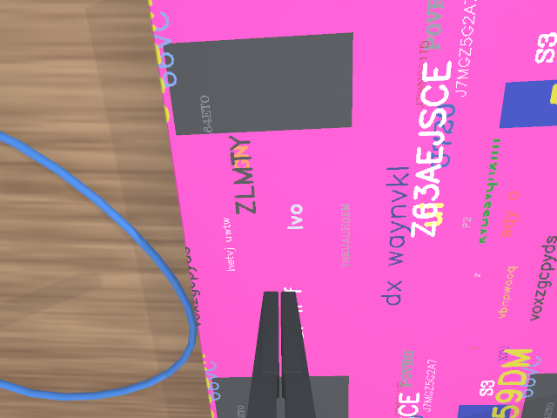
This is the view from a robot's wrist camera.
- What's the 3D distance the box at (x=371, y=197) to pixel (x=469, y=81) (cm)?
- 6.0 centimetres
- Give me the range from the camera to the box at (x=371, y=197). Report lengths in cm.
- 17.8 centimetres
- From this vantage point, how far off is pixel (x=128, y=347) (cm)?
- 25.2 centimetres
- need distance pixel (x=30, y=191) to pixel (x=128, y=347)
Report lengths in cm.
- 11.0 centimetres
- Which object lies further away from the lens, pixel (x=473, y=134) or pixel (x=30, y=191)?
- Pixel (x=30, y=191)
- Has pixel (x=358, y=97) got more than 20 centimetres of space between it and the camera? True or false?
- False
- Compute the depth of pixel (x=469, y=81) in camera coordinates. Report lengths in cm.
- 15.9 centimetres
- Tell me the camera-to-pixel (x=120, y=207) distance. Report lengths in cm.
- 21.8 centimetres
